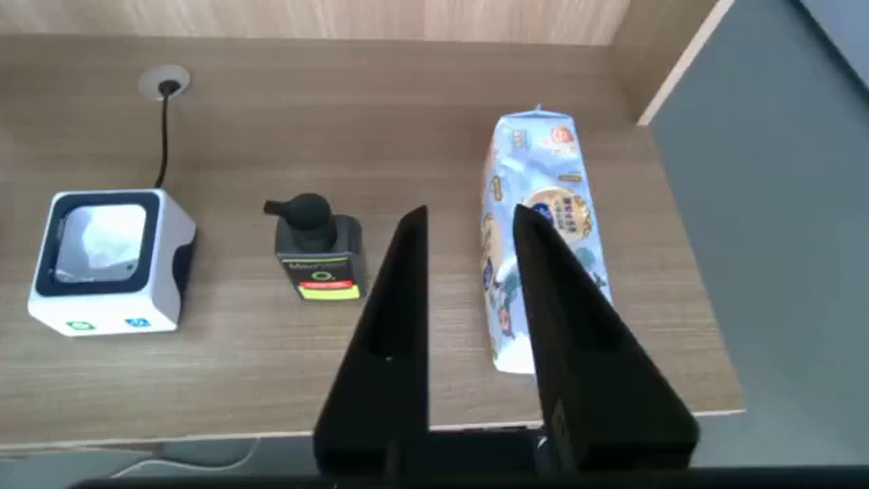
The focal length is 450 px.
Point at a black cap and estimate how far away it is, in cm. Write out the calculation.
Location: (306, 211)
Edge pixels: (293, 230), (325, 199)
Span in the image = √((325 − 293)² + (230 − 199)²) = 45 px
Physical span ≈ 3.3 cm
Depth = focal length × physical span / span in the image = 450 × 3.3 / 45 = 33.0 cm
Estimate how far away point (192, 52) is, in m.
0.550
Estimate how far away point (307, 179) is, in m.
0.488
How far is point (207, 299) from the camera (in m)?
0.416
